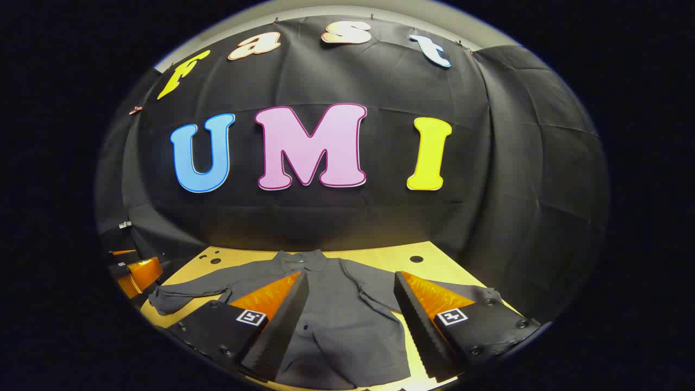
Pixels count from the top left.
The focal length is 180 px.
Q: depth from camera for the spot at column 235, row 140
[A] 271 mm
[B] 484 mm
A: B
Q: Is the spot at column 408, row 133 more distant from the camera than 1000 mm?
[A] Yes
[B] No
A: B
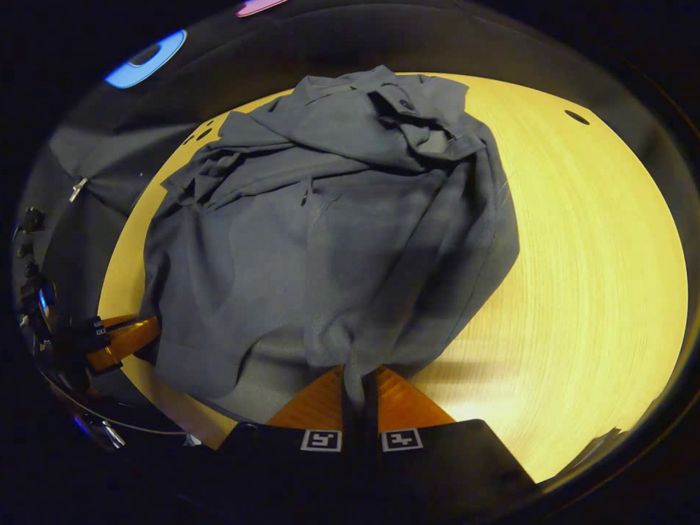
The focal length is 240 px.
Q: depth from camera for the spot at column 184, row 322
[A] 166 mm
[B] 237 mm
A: A
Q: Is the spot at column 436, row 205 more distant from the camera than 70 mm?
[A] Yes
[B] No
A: A
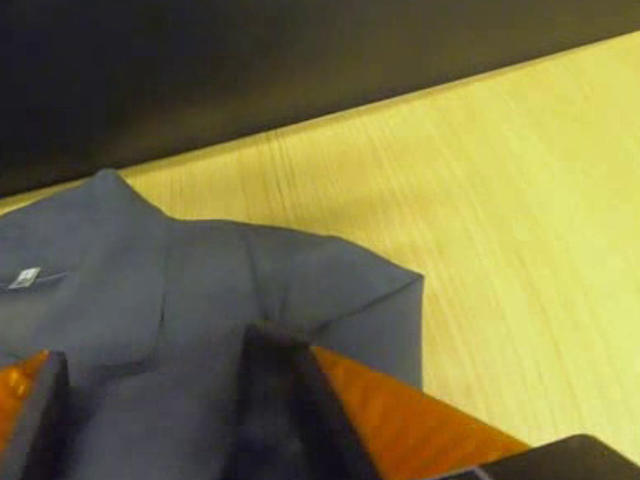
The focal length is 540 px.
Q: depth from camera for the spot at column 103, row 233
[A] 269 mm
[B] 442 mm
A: A
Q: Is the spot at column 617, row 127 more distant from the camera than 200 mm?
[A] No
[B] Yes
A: B
